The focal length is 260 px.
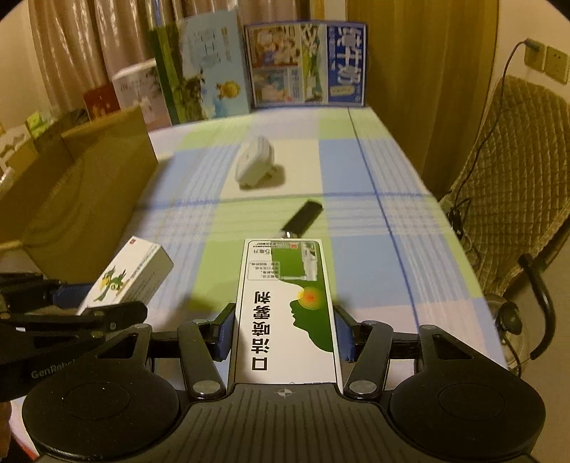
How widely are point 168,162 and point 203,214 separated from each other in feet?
0.660

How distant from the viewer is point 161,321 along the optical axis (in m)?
0.242

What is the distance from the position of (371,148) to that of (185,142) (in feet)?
1.250

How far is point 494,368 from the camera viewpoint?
5.2 centimetres

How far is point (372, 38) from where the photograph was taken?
51.0 cm

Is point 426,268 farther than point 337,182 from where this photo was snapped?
No

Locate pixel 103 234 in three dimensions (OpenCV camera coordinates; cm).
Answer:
(-23.5, -1.6, 29.0)

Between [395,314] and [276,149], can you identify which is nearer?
[395,314]

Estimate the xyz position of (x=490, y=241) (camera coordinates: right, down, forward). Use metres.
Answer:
(0.603, -0.015, 0.612)

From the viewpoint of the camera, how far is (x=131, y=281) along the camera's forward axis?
6.56 inches

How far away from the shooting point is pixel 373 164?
40.2cm

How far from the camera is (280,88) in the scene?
562mm

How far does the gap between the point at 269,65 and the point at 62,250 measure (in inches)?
22.13

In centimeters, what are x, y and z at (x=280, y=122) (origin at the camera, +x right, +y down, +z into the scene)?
(-0.8, -26.7, 53.3)

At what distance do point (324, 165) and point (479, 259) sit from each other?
23.33 inches

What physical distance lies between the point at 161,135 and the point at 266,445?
67.8 centimetres

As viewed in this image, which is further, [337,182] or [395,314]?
[337,182]

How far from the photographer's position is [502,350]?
183 mm

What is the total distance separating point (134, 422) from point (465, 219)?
93.3 centimetres

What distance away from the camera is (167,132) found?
574 mm

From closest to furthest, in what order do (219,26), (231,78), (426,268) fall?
(426,268), (219,26), (231,78)

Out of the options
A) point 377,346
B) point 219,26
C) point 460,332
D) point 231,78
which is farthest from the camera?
point 231,78

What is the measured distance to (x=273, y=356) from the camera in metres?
0.109
